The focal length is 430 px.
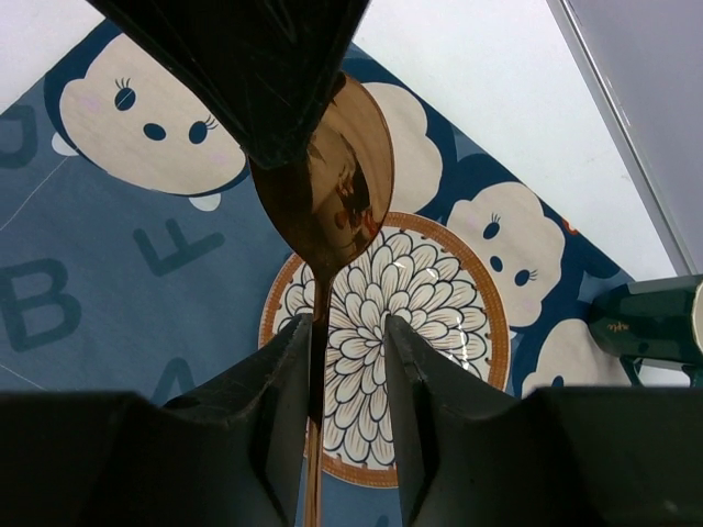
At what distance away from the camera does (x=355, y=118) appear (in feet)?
0.373

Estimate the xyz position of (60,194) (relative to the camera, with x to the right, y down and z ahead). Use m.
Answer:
(-0.198, -0.046, 0.296)

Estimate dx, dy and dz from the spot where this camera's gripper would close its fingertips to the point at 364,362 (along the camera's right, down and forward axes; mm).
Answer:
(13, 59, 194)

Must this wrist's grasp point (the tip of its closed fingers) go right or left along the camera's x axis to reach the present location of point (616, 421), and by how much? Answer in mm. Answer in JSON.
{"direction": "right", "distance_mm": 20}

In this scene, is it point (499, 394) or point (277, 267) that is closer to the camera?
point (499, 394)

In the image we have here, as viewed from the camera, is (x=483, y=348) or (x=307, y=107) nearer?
(x=307, y=107)

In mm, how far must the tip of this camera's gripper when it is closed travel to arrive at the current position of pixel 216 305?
195

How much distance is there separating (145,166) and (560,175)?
1.284 ft

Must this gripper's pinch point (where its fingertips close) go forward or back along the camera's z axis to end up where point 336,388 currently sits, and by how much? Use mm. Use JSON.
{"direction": "forward", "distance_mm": 184}

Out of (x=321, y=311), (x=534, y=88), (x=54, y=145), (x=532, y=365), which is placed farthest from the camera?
(x=534, y=88)

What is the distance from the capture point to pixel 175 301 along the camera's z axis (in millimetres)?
310

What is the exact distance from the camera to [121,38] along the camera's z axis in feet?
1.054

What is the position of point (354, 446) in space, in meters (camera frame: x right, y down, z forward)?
(0.005, 0.137, 0.320)

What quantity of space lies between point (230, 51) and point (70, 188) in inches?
10.69

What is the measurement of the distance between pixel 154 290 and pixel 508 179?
1.085ft

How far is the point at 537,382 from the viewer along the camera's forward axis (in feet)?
1.311

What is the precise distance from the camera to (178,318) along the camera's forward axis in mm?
309

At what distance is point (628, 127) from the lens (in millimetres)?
492

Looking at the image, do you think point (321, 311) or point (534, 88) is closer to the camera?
point (321, 311)

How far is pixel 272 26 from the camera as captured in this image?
0.269ft

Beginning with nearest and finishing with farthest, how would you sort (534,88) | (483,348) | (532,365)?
(483,348) → (532,365) → (534,88)

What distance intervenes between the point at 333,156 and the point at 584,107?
1.528ft

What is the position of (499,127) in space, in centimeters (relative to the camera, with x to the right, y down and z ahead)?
(15.0, -13.3, 42.6)

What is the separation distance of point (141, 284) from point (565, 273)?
383mm

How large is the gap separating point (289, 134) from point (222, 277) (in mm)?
237

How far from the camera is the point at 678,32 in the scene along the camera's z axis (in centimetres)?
42.4

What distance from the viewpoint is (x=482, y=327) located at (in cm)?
36.5
